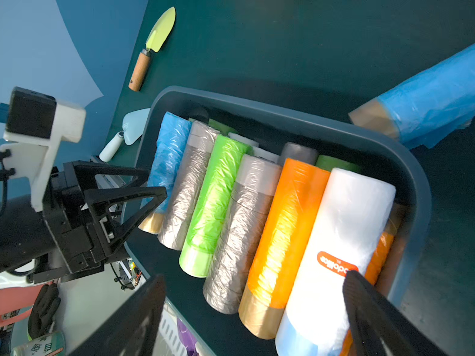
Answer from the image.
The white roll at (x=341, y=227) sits 8 centimetres from the gripper's fingertips.
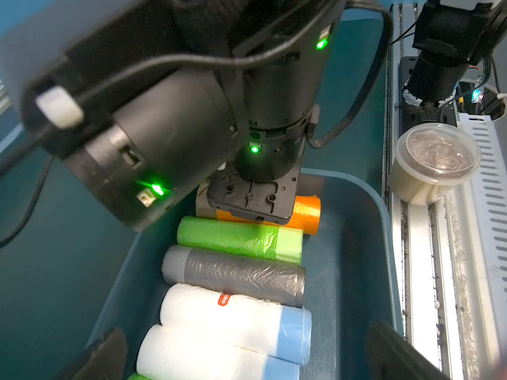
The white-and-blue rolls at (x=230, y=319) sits 14 centimetres from the gripper's fingertips.
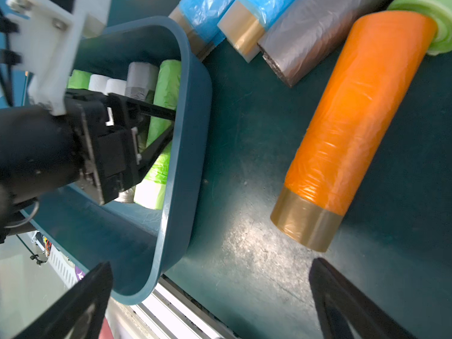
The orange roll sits 12 centimetres from the gripper's fingertips.
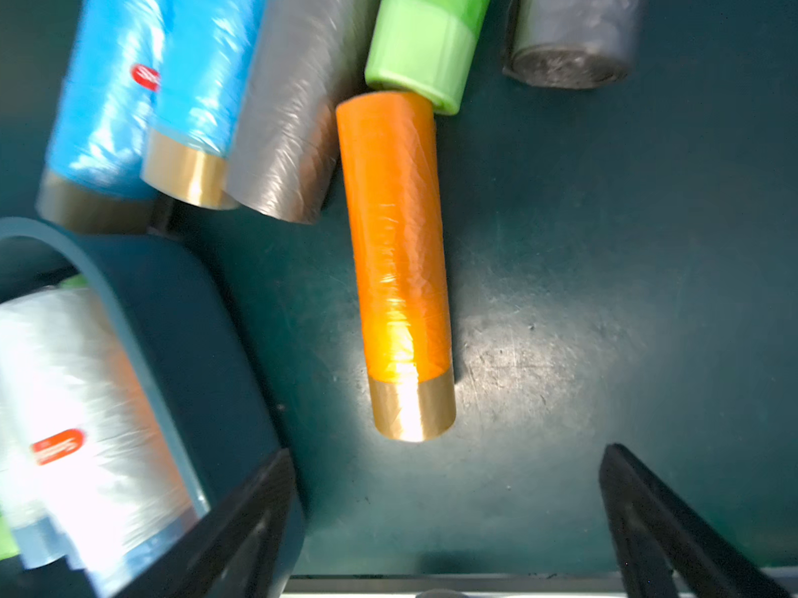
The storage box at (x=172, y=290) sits 17 centimetres from the gripper's fingertips.
